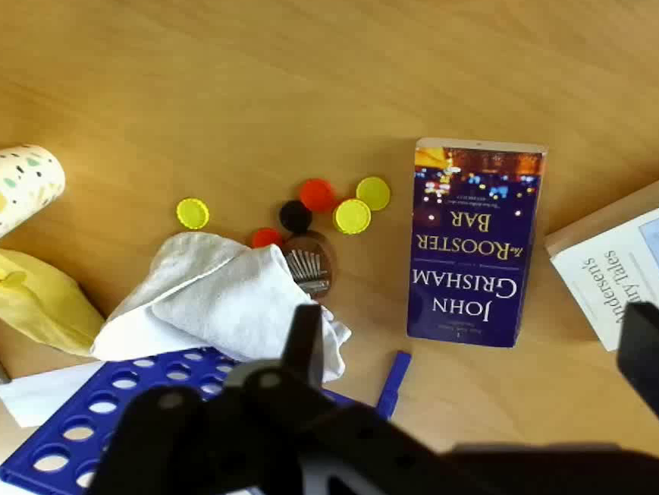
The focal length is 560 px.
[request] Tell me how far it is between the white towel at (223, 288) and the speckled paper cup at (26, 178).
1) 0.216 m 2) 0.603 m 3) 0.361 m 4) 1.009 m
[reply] 1) 0.216 m
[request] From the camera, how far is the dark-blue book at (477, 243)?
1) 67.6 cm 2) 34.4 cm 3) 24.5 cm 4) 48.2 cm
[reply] 4) 48.2 cm
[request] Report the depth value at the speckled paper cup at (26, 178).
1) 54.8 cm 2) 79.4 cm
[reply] 1) 54.8 cm
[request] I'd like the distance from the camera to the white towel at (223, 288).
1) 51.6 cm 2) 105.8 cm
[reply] 1) 51.6 cm
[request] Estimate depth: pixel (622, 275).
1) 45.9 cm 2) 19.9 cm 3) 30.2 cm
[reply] 1) 45.9 cm
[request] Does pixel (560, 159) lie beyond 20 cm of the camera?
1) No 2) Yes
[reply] 2) Yes
